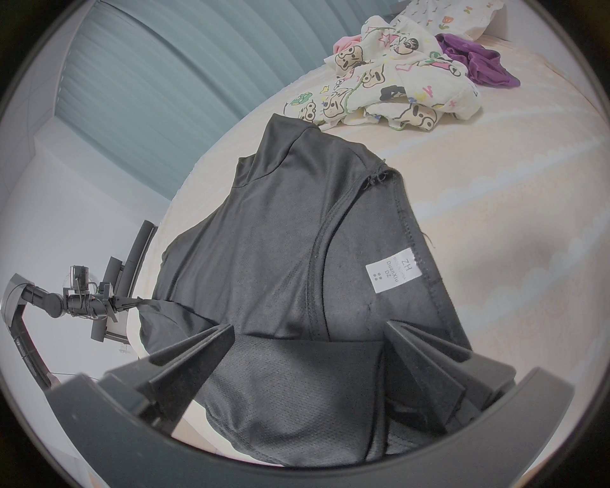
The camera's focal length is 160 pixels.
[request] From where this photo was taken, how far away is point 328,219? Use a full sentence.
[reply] The distance from the camera to point 328,219 is 5.3 inches.
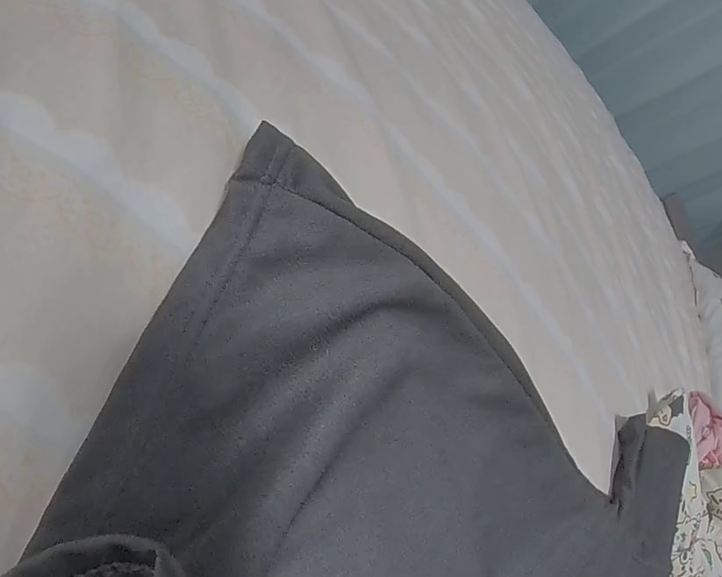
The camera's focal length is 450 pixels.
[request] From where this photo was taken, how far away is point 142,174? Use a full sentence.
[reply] The distance from the camera to point 142,174 is 5.8 inches.
